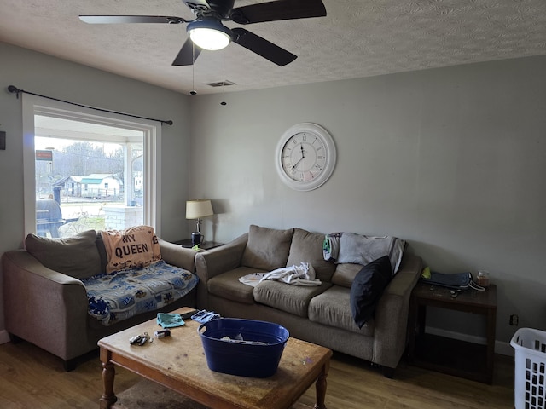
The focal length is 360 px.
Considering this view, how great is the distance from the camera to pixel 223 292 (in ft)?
10.7

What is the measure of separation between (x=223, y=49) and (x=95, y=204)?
2.13m

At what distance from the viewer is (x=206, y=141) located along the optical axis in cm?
452

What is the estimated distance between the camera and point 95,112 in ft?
11.5

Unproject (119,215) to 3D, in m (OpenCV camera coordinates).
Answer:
(-1.71, 0.12, 4.03)

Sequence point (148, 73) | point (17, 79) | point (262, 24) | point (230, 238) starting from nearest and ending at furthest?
point (262, 24) < point (17, 79) < point (148, 73) < point (230, 238)

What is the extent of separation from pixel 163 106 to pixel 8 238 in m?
2.10

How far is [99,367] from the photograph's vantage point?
2656mm

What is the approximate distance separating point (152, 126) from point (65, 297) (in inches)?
87.6

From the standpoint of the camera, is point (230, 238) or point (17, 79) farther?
point (230, 238)

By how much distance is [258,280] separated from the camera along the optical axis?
332 centimetres

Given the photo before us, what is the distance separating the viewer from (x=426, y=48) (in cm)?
266

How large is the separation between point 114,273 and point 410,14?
10.1 feet

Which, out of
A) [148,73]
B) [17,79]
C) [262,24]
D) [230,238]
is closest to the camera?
[262,24]

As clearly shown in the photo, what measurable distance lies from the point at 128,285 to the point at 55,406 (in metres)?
0.99

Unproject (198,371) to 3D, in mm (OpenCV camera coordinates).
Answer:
(-368, 826, 1777)

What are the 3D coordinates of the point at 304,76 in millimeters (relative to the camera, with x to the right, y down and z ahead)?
(310, -1246, 3500)

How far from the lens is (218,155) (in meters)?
4.43

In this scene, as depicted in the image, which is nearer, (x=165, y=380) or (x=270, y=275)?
(x=165, y=380)

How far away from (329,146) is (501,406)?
247 cm

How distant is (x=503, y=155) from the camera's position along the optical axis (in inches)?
116

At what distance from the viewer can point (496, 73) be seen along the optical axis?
2.93 m

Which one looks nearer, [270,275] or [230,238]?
[270,275]
